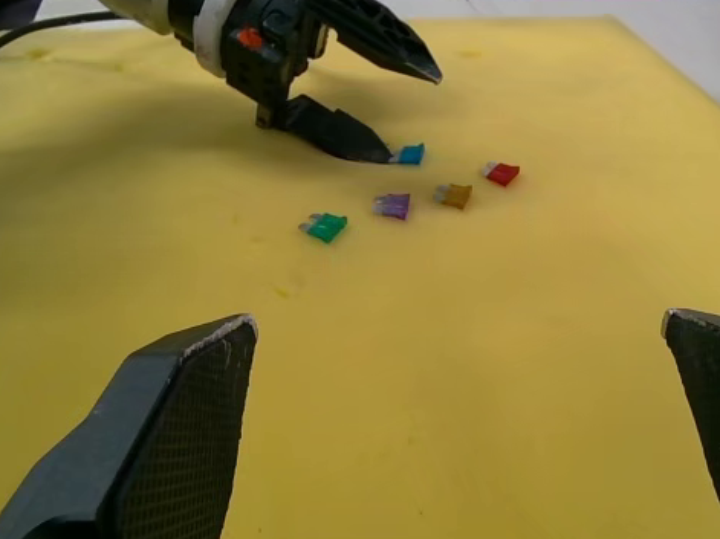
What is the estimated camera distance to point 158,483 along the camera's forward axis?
6.7 centimetres

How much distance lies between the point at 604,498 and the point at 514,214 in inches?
6.43

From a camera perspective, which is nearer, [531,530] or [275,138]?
[531,530]

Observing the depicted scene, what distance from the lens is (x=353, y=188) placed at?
32.5cm

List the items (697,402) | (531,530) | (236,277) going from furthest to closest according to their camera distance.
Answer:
1. (236,277)
2. (531,530)
3. (697,402)

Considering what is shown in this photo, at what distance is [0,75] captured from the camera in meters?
0.401

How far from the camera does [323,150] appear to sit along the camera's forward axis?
0.353 meters

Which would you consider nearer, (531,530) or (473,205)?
(531,530)

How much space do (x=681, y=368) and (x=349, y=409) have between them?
0.140 m

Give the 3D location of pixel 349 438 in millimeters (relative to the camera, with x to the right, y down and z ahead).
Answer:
(-4, 59, 210)

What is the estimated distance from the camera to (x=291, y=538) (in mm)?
185

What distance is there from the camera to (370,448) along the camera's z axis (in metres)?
0.208

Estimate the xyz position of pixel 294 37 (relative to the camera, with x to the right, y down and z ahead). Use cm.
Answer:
(-3.3, -11.7, 30.7)

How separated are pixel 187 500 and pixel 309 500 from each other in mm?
130

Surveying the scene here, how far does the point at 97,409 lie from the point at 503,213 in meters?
0.279

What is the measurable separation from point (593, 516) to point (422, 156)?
0.226m

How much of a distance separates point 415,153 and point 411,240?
82 mm

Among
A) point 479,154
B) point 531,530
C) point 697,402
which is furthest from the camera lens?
point 479,154

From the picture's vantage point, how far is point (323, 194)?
320 mm

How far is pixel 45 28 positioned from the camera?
0.456 m

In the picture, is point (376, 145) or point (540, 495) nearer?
point (540, 495)

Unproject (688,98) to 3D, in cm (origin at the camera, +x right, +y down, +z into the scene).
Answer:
(24.8, -13.0, 43.5)

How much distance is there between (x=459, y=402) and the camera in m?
0.224
